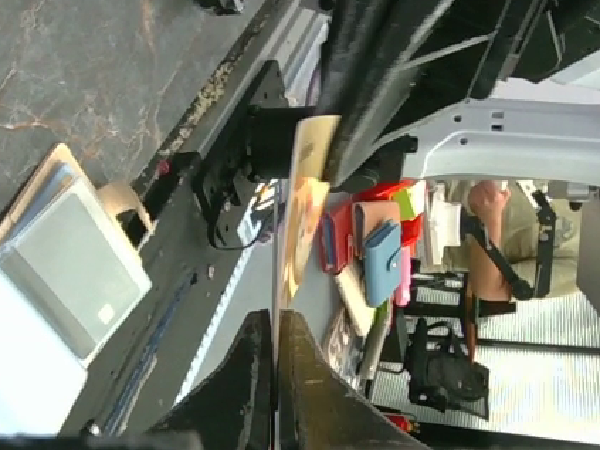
### What is the distance between the spot at (549, 61) and the spot at (162, 286), measured point to point? In centimetres, please.
28.1 cm

### What is the distance between the spot at (107, 270) and the spot at (156, 320), measured point to point? In centimetres, please.
9.2 cm

### What is the distance between the spot at (416, 199) and the spot at (21, 202), measured point to point? In centimetres, please.
74.3 cm

